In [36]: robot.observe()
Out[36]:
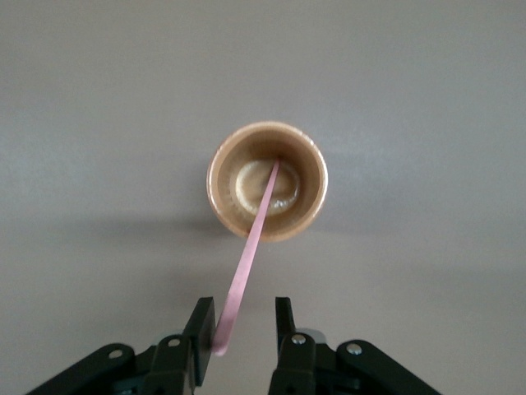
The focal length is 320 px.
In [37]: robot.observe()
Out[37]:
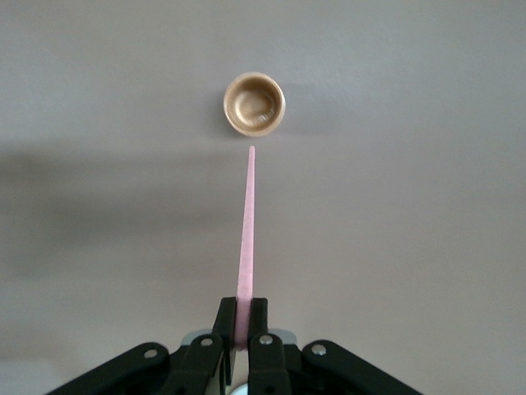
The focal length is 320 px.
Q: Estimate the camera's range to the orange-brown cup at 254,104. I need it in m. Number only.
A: 0.534
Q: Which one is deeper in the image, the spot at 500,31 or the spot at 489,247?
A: spot at 489,247
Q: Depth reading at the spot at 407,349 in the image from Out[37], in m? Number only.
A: 0.676
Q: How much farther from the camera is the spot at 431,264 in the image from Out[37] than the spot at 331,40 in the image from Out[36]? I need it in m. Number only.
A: 0.292
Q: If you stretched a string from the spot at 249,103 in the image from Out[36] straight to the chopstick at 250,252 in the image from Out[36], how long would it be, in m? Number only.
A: 0.199
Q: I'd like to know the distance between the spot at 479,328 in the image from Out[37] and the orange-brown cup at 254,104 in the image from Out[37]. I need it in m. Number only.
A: 0.648
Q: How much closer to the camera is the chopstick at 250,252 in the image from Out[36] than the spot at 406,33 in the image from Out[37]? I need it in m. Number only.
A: 0.328
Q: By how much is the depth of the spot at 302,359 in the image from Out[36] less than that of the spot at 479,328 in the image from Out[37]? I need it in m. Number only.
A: 0.559
